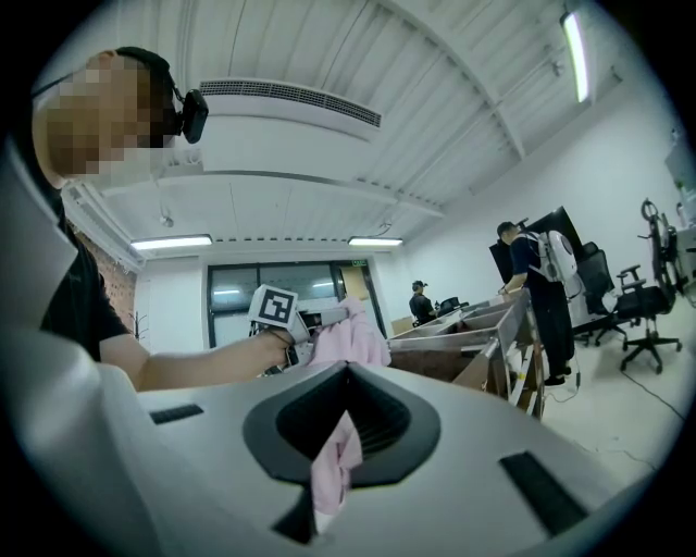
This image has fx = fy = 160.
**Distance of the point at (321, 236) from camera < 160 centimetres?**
no

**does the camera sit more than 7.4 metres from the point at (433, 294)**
no

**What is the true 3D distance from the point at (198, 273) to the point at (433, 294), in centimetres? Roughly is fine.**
484 centimetres

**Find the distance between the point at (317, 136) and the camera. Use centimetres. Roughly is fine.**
111 centimetres

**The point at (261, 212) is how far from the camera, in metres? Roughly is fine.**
2.19 metres

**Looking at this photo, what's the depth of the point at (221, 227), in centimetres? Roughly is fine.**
218 centimetres

